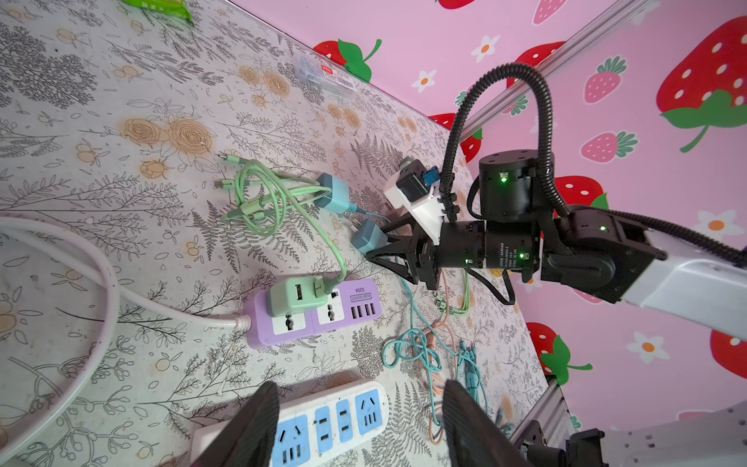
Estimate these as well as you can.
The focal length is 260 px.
Current distance from fingertips to the green charger located at column 297, row 297? (Unit: m) No need to be exact. Number only.
0.14

Robot, is the white power strip located at column 331, row 425 under 0.4 m from your finger tips?
yes

